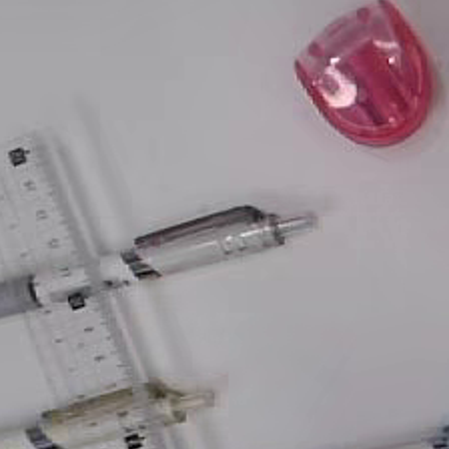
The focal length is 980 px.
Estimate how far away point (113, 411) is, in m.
0.33
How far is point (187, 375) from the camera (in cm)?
33.8
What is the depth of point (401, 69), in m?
0.30
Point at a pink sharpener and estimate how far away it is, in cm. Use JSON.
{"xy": [363, 69], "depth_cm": 30.4}
